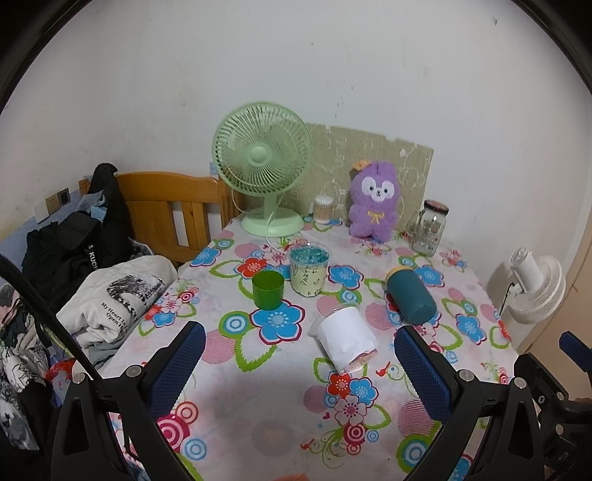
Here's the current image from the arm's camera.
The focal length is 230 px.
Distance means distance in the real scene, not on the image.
The distance separating the spot at [300, 74] and the spot at [155, 274] is roughly 706 mm.
For the spot at [300, 74] versus the spot at [155, 180], closer to the camera is the spot at [300, 74].
Looking through the camera, the spot at [268, 68] is about 478 mm away.
